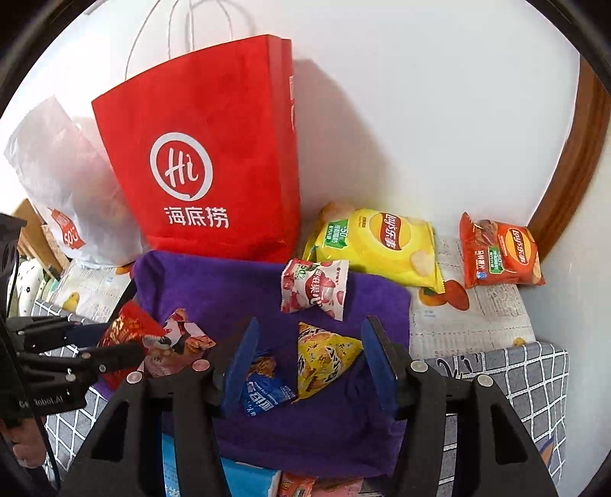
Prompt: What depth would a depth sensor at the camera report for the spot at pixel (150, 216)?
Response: Roughly 10.3in.

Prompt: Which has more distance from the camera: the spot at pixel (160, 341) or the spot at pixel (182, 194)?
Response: The spot at pixel (182, 194).

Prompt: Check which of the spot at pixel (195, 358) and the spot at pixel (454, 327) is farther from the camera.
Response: The spot at pixel (454, 327).

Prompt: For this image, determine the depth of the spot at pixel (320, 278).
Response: Roughly 9.9in.

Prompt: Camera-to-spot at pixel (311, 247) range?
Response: Roughly 11.6in.

